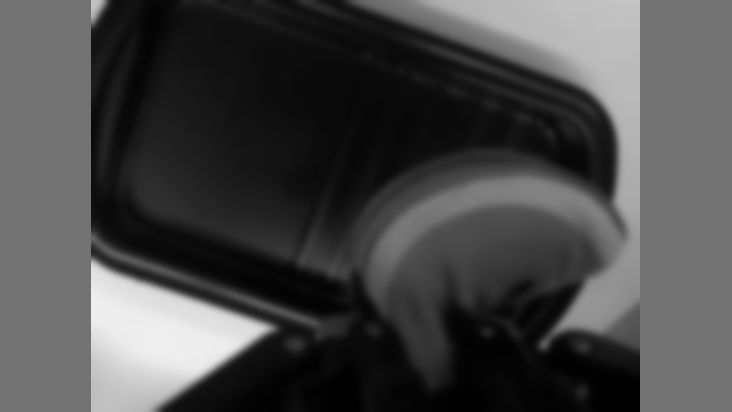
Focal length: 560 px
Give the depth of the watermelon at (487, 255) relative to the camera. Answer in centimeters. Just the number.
14.0
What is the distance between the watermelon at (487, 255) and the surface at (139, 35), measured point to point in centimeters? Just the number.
19.9
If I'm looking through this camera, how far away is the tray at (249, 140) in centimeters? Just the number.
28.7
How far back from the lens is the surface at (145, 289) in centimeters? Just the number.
29.8
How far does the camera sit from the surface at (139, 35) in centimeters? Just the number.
25.6
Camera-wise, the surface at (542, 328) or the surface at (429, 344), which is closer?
surface at (429, 344)
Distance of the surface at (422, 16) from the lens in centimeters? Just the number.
28.7
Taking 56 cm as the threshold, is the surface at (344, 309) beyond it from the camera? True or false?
False.
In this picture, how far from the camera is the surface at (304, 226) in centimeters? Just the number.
29.6
